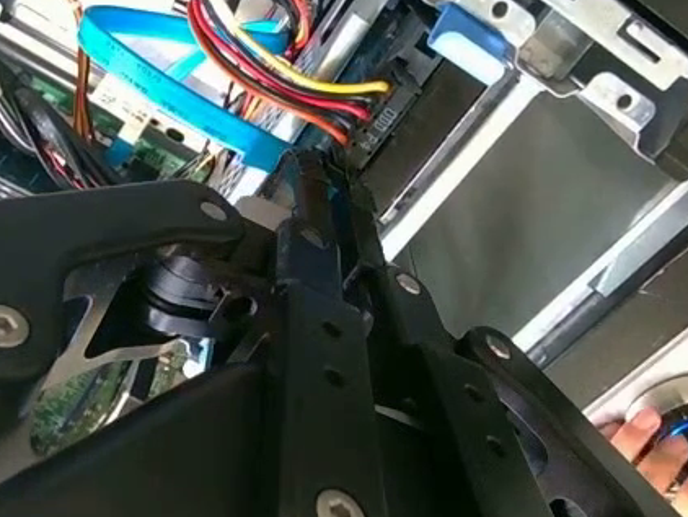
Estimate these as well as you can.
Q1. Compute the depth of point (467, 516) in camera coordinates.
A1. 7.7 cm

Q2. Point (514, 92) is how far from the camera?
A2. 14.8 cm

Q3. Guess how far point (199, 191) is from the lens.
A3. 11.3 cm

